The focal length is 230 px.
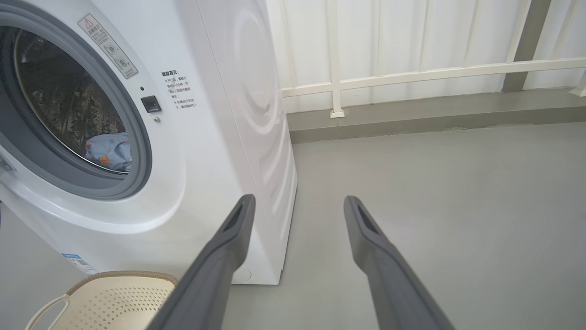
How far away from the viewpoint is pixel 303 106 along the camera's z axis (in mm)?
1133

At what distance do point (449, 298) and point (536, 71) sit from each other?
3.802 feet

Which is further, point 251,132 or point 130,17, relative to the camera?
point 251,132

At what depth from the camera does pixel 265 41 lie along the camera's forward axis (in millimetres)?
514

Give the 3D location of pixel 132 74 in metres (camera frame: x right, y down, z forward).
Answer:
(-0.208, -0.114, 0.285)

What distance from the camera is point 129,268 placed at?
1.747ft

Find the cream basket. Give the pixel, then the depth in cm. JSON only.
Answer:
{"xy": [110, 300], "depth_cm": 48.4}

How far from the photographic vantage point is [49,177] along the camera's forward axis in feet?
1.328

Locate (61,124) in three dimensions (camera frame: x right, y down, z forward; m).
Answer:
(-0.513, -0.083, 0.475)

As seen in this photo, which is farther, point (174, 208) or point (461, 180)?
point (461, 180)

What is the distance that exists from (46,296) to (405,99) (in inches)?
59.90

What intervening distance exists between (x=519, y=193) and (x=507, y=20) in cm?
75.5

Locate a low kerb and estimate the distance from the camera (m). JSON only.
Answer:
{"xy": [412, 119], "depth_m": 0.937}

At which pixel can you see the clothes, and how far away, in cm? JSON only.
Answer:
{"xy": [110, 151], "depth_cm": 45.7}

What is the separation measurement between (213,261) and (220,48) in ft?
1.042

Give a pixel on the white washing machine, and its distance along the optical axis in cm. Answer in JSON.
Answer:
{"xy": [238, 137], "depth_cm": 34.1}

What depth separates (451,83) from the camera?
1.034 meters

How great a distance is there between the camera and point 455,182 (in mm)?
657

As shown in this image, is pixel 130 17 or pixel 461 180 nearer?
pixel 130 17

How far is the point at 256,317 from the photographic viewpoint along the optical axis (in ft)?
1.457

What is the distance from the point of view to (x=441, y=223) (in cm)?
54.5

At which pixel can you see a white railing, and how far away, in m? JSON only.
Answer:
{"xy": [412, 73], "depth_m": 0.986}
